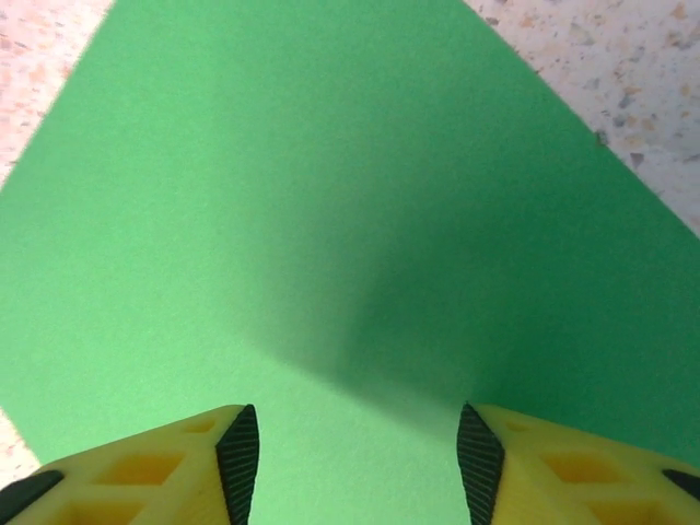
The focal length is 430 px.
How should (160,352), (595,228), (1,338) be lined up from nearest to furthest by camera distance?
(595,228), (160,352), (1,338)

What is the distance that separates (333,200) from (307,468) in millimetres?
72

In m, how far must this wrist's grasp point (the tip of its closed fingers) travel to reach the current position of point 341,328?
0.02

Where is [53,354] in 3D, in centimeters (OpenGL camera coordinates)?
(-10.1, -3.0, -14.3)

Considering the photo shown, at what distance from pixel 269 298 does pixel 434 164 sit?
54 mm

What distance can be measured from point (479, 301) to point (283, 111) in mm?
65

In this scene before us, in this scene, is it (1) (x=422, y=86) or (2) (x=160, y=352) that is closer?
(1) (x=422, y=86)

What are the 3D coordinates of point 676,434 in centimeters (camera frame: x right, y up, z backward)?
(6.6, -3.4, -8.7)

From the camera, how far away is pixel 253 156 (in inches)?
4.31

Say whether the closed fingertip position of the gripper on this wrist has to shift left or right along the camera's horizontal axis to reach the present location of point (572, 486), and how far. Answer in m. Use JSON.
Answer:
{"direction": "right", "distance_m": 0.029}

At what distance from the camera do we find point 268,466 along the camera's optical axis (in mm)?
120

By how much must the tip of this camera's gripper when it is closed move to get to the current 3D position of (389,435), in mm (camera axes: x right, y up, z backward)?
(8, -8, -14)

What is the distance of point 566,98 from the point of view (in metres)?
0.09

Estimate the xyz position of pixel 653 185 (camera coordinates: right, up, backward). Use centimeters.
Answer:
(5.9, 1.6, -8.2)

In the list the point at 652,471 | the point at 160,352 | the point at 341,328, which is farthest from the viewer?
the point at 160,352

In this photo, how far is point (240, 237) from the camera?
4.48 inches

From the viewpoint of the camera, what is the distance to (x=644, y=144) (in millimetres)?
82

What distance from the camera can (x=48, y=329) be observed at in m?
0.14

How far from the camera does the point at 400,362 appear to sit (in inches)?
4.08

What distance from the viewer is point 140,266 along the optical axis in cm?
12.6

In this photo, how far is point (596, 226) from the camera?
8.6cm

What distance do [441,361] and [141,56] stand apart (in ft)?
0.37

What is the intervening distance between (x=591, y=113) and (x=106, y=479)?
0.11 metres

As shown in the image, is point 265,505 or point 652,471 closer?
point 652,471

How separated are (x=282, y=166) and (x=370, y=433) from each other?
0.233 ft

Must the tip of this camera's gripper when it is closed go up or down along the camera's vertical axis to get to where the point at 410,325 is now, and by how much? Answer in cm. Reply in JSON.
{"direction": "up", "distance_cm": 2.1}

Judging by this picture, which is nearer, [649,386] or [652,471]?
[652,471]
